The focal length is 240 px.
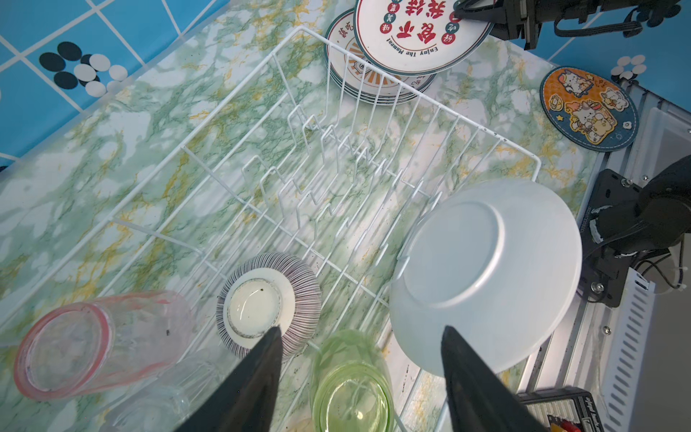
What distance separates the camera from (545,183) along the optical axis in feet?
1.277

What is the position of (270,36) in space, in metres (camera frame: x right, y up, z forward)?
(-0.170, 0.287, 0.453)

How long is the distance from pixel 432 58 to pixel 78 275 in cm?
52.4

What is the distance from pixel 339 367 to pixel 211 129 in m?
0.369

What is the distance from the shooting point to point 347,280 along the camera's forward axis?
1.063 feet

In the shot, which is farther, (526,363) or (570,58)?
(570,58)

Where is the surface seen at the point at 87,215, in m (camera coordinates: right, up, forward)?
(-0.370, -0.020, 0.327)

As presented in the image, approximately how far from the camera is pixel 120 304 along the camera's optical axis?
211 mm

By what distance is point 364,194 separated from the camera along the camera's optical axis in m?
0.364

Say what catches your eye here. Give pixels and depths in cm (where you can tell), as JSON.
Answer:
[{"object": "pink glass", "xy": [94, 340]}, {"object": "upturned striped bowl", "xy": [269, 302], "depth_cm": 23.1}, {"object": "dish rack", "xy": [317, 179], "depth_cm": 36.7}]

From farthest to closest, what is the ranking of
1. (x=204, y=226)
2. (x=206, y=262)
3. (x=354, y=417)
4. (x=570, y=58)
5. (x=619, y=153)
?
1. (x=570, y=58)
2. (x=619, y=153)
3. (x=204, y=226)
4. (x=206, y=262)
5. (x=354, y=417)

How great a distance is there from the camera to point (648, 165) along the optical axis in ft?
1.356

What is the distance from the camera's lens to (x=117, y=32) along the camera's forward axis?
1.271ft

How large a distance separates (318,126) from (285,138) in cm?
5.6

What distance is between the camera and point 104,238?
31.9 centimetres

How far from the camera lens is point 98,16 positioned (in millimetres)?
363

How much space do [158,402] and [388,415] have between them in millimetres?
173

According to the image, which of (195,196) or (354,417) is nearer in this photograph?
(354,417)
